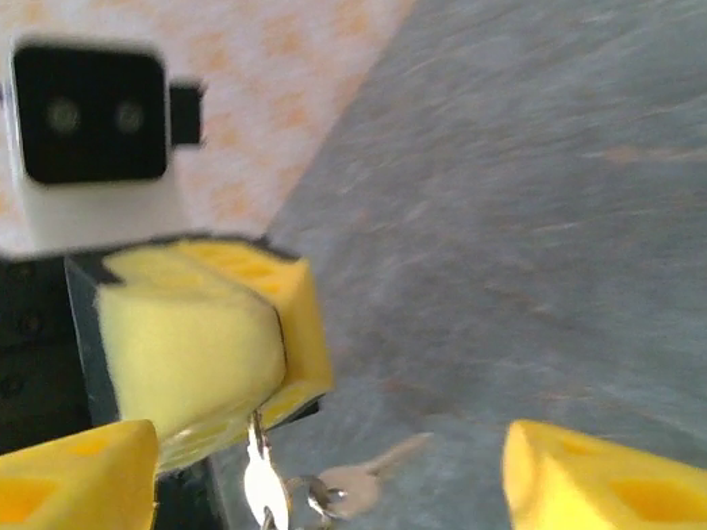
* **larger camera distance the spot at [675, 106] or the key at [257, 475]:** The spot at [675, 106]
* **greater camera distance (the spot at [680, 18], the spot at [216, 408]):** The spot at [680, 18]
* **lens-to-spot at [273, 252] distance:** 146 millimeters
